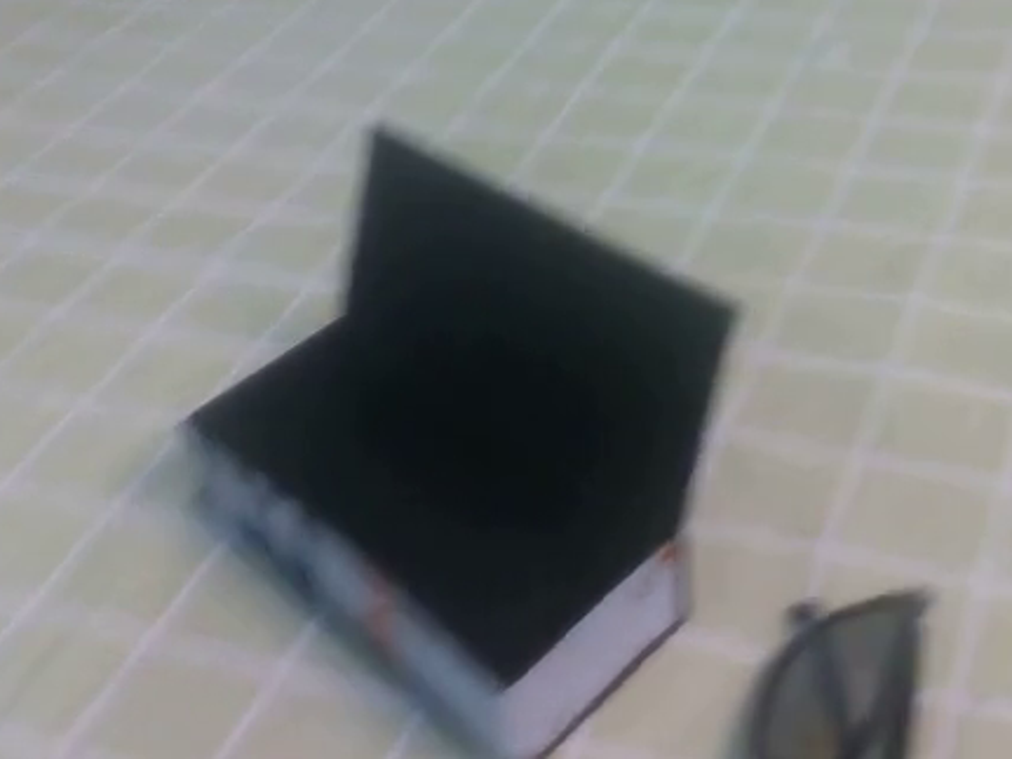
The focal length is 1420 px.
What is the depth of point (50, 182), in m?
0.701
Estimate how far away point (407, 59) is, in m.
0.756
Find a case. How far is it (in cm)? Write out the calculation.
Pixel: (480, 442)
Opposite edges: (352, 651), (611, 247)
Span in the image = sqrt((611 - 352)**2 + (651 - 247)**2) = 480 px
Physical span ~ 14.9 cm
Depth = focal length * physical span / span in the image = 1420 * 14.9 / 480 = 44.1 cm
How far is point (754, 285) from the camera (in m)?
0.571
